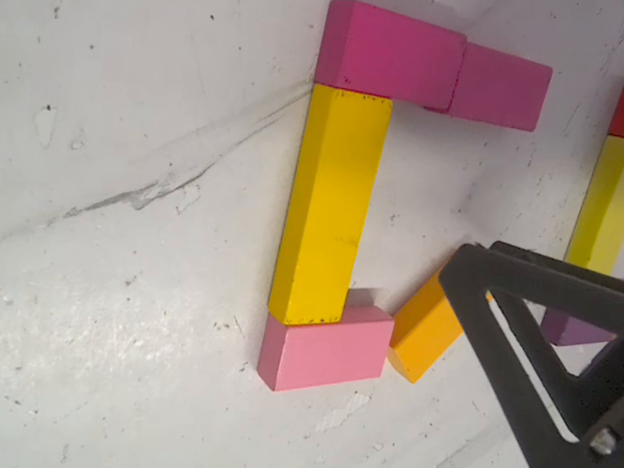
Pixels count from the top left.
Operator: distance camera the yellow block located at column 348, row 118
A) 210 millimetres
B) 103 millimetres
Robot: A) 210 millimetres
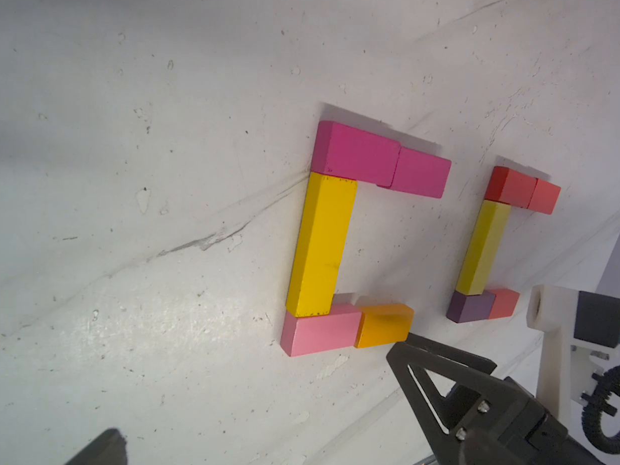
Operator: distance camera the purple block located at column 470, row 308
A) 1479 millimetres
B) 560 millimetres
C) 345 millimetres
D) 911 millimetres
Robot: C) 345 millimetres
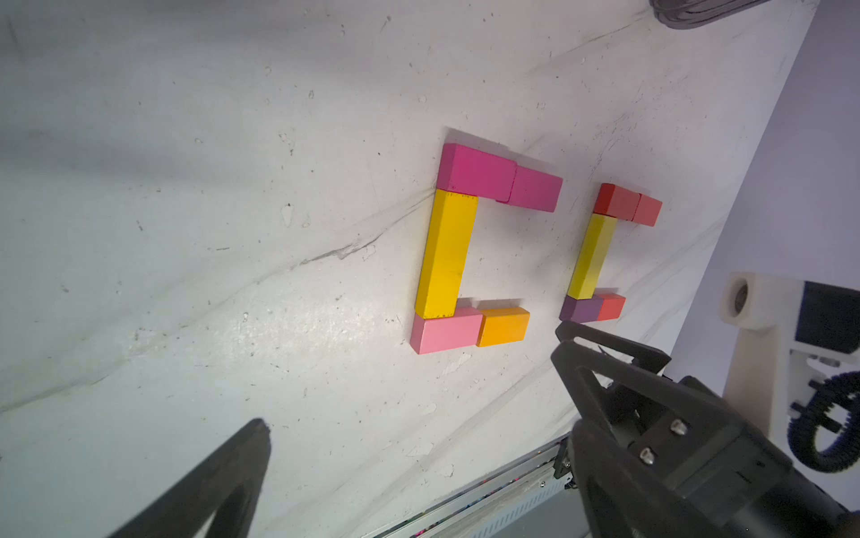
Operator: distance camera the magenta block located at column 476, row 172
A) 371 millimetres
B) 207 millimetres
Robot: B) 207 millimetres
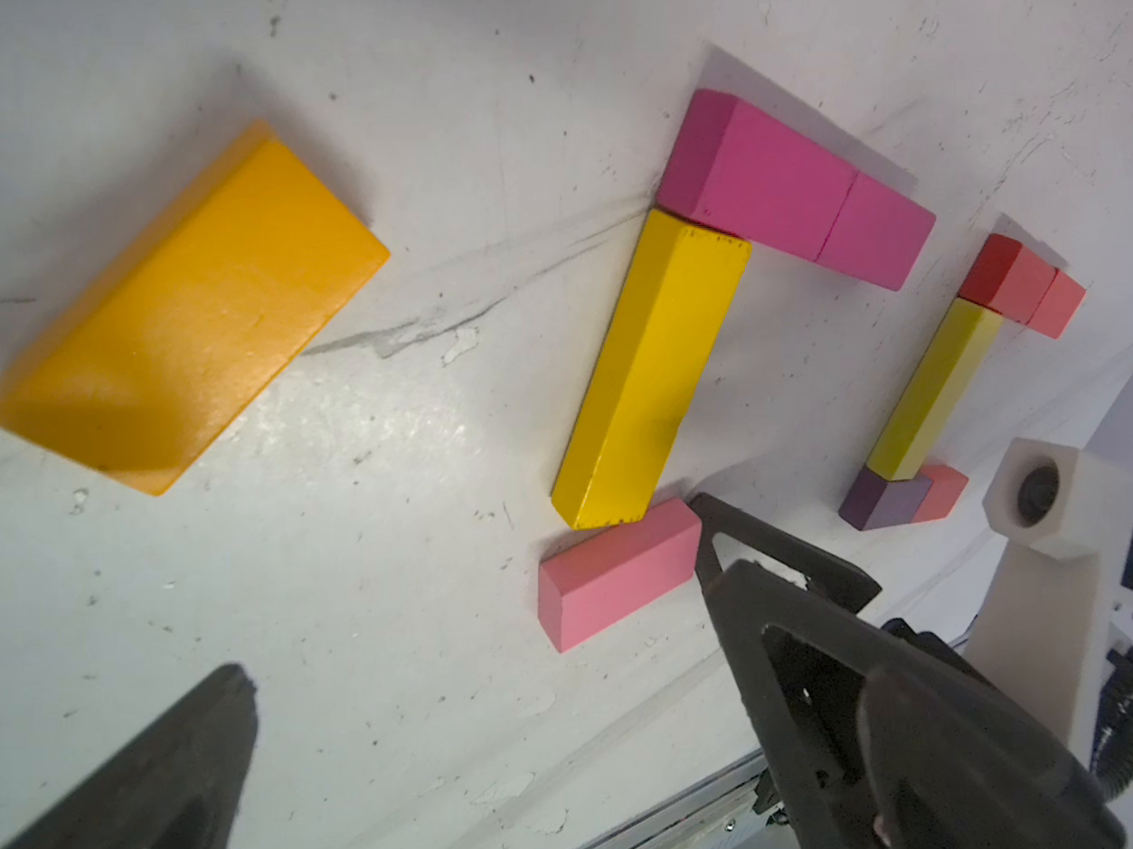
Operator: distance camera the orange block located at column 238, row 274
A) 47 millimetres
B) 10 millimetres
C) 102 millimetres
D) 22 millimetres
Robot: C) 102 millimetres
